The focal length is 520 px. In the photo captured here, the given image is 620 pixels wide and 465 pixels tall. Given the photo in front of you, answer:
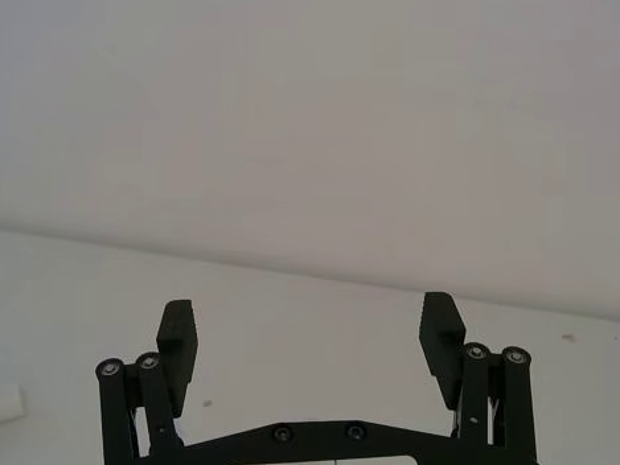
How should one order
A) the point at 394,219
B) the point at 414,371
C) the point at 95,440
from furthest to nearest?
the point at 394,219
the point at 414,371
the point at 95,440

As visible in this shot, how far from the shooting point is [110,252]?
538 mm

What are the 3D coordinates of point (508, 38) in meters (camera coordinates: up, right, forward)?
(0.153, 0.156, 0.422)

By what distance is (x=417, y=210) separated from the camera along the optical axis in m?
0.50

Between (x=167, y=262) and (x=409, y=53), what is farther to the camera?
(x=167, y=262)

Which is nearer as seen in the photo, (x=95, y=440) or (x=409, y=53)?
(x=95, y=440)

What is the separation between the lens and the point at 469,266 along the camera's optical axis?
526 millimetres

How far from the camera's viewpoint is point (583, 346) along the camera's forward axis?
1.537 ft

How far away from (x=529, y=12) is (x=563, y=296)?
0.903ft

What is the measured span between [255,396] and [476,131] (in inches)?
11.44

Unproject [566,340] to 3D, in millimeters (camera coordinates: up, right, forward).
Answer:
(-98, 233, 474)

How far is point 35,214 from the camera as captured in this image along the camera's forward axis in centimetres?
57.4

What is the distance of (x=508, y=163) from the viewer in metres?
0.47

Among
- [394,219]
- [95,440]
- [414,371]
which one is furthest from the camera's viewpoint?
[394,219]

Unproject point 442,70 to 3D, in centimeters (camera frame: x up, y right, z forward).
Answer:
(13.3, 10.9, 43.9)

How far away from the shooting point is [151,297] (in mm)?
479

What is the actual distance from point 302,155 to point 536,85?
0.21 meters

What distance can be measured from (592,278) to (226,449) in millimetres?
497

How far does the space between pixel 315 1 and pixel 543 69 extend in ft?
0.63

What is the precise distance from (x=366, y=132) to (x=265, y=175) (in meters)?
0.11

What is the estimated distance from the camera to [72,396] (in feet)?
1.21

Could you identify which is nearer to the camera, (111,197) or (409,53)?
(409,53)

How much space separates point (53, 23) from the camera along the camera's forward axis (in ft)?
1.54
